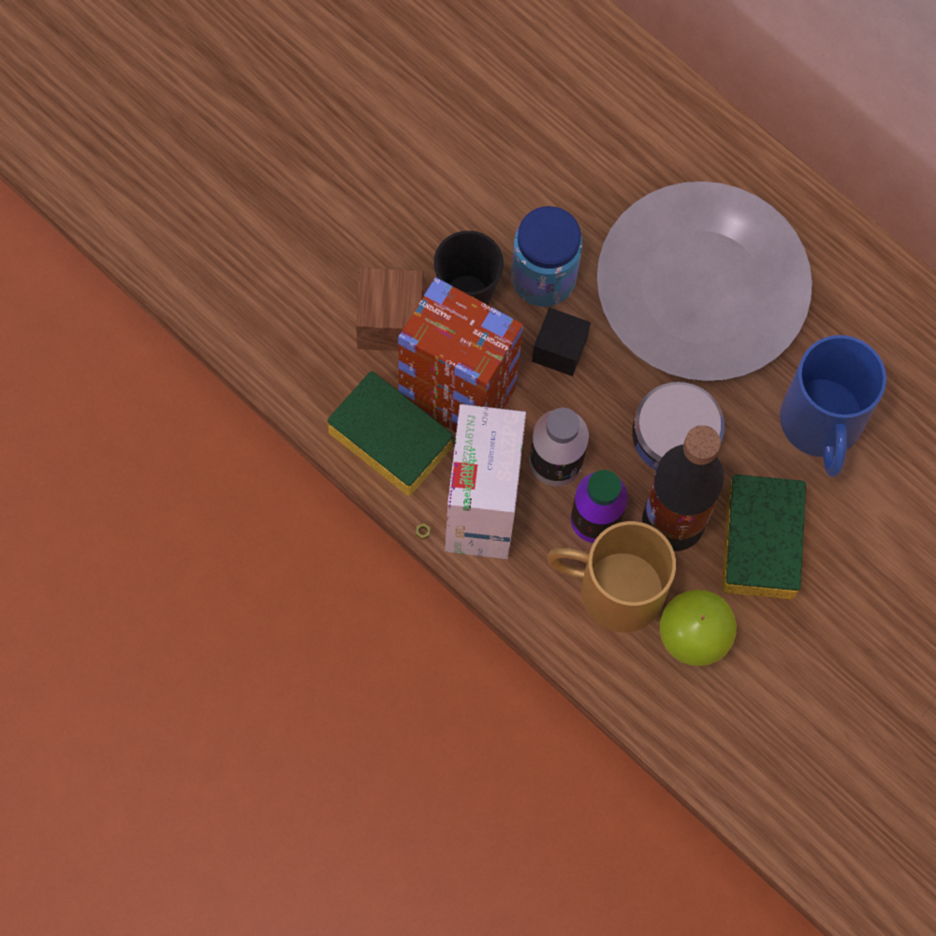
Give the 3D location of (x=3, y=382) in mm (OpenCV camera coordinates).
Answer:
(-624, -115, 3185)

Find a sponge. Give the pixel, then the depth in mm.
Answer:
[390,432], 2217 mm

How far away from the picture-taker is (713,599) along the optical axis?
215.3cm

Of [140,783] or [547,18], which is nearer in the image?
[547,18]

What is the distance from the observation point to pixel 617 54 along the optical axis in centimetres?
238.8

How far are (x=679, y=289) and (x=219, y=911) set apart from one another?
111.6 cm

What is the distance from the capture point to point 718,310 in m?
2.299

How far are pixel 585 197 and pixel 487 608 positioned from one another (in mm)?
431

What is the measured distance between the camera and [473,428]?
2.101 meters

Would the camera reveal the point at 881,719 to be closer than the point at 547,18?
Yes

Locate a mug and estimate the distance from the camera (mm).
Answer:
[837, 389], 2277 mm

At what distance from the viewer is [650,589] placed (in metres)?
2.210

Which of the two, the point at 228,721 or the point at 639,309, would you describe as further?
the point at 228,721

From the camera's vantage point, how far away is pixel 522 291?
227.9cm

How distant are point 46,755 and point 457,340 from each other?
116.9 cm

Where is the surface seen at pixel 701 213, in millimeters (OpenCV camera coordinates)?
(229, -249, 2324)

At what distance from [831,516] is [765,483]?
8.0 cm

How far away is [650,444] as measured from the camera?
2222 millimetres

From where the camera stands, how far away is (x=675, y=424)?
2.228 meters
